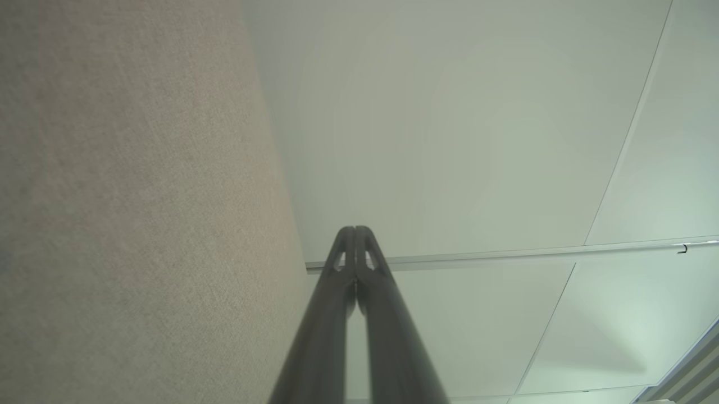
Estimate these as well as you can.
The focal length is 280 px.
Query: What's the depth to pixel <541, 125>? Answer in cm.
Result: 60.5 cm
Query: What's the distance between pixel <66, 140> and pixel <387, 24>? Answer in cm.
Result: 54.8 cm
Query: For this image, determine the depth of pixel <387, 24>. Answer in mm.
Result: 519 mm
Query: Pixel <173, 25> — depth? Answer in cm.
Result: 19.9 cm
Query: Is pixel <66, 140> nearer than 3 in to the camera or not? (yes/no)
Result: no
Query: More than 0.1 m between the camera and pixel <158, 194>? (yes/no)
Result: yes
